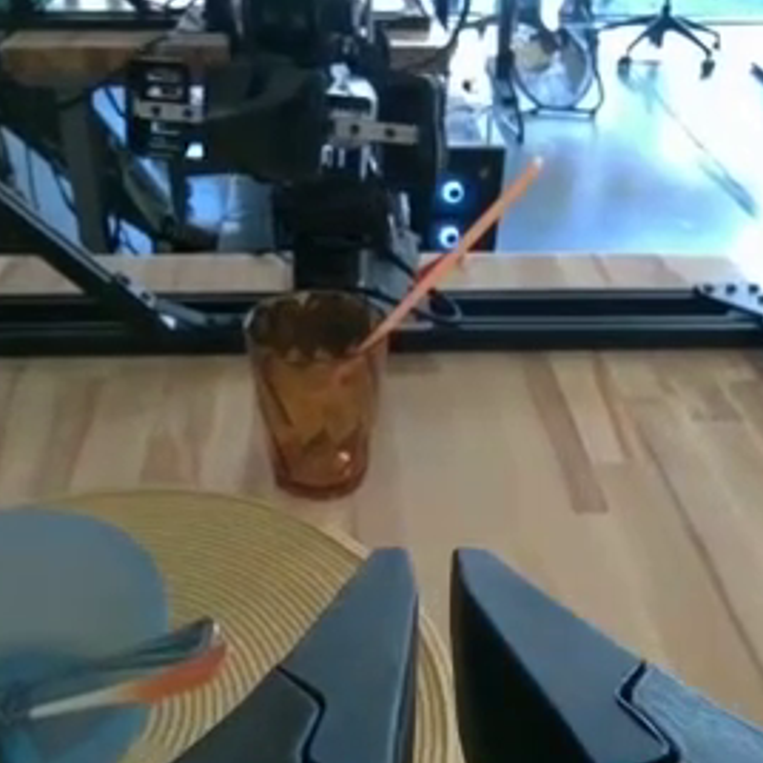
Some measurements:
### Kindly provide the distance between the amber cup at 306,328 and the pale blue bowl at 15,590.
Approx. 0.225 m.

### Checking: how far is the pale blue bowl from my camera right now?
Approx. 0.478 m.

### The amber cup width?
Approx. 0.074 m.

### How big is the amber cup along its longest side?
Approx. 0.130 m.

